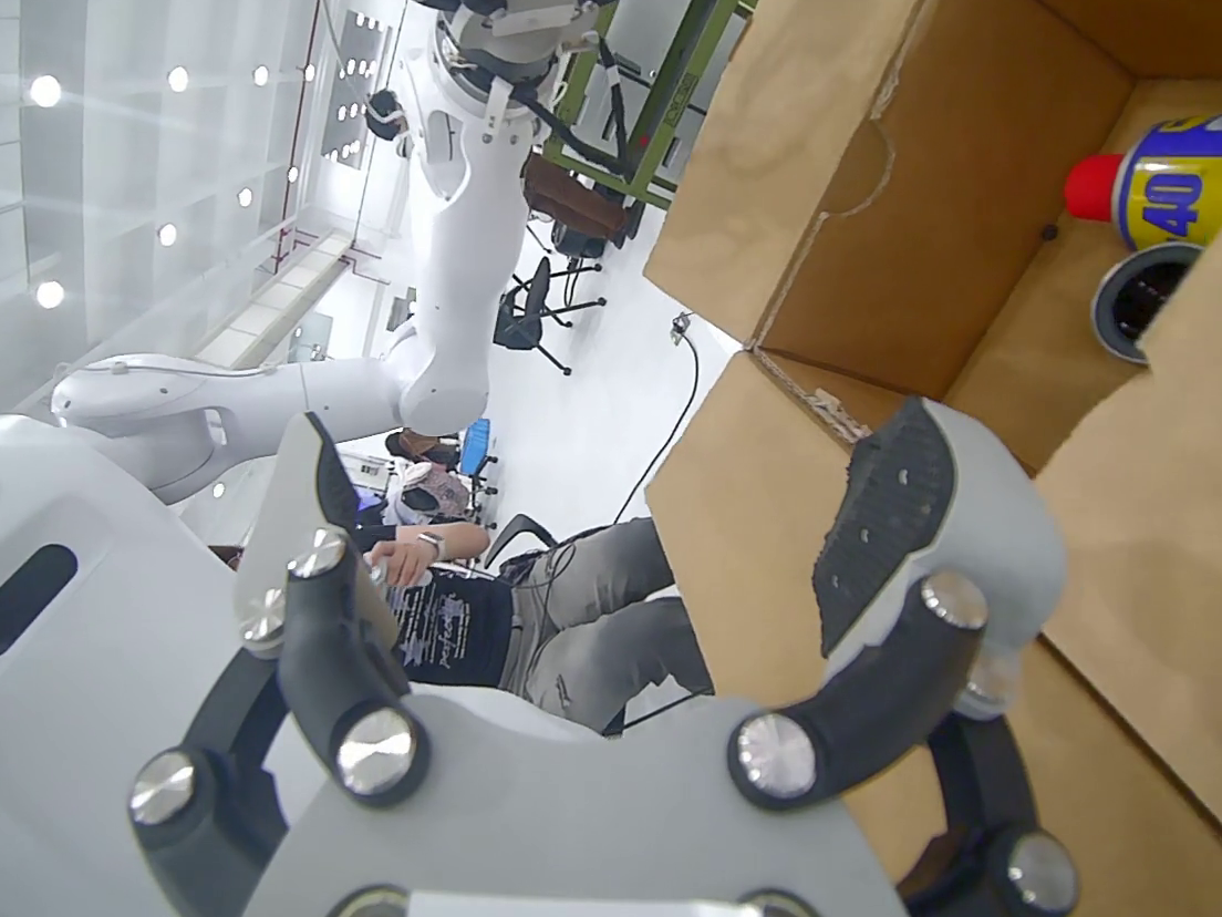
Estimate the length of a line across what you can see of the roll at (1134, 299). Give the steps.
True span ≈ 4.6 cm
Edge pixels: (1109, 350), (1161, 246)
Apparent span = sqrt((1161 - 1109)^2 + (350 - 246)^2) = 116 px
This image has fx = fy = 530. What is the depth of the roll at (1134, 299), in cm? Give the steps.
Depth = focal length * true span / apparent span = 530 * 4.6 / 116 = 21.0 cm
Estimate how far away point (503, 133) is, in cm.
32.4
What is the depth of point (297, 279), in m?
5.749
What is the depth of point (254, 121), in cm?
520.4
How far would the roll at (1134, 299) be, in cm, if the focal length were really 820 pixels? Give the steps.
Depth = focal length * true span / apparent span = 820 * 4.6 / 116 = 32.5 cm
